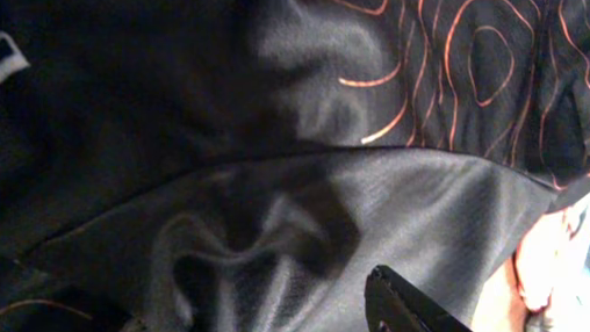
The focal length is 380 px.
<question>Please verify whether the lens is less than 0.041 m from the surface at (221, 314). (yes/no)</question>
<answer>no</answer>
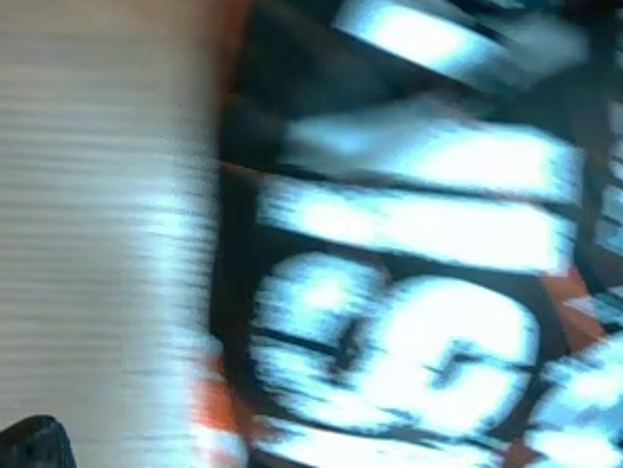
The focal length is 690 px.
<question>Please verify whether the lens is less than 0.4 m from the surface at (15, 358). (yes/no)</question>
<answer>yes</answer>
